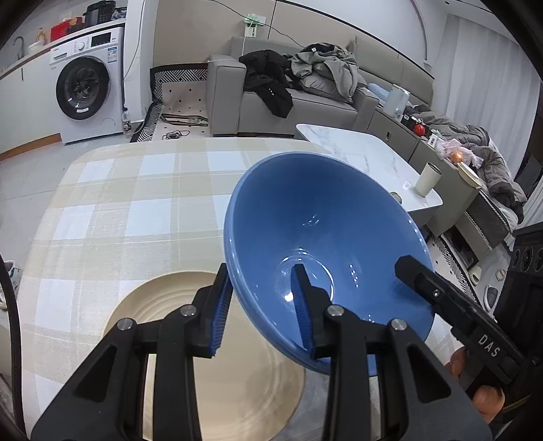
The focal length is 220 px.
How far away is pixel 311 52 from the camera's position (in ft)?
6.106

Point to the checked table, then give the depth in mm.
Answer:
(128, 203), 384 mm

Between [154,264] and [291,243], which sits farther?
[154,264]

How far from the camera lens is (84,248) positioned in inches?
11.16

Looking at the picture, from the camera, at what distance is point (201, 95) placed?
230.9cm

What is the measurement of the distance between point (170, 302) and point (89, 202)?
320mm

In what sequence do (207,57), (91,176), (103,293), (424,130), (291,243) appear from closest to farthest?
1. (291,243)
2. (103,293)
3. (91,176)
4. (424,130)
5. (207,57)

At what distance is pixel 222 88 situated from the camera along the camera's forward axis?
1534 millimetres

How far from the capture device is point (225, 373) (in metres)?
0.221

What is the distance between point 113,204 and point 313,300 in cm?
45.8

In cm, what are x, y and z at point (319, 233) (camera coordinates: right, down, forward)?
(4.9, 1.3, 21.5)

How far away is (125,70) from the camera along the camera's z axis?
1.214 metres

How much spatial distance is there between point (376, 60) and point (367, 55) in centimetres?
20.5

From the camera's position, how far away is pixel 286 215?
197 mm

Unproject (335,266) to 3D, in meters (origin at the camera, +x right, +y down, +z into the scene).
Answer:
(0.065, 0.046, 0.207)

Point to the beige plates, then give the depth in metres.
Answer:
[237,367], 0.231 metres

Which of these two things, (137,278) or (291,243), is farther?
(137,278)

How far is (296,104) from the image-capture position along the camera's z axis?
1.862 m

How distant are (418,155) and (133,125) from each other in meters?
2.696
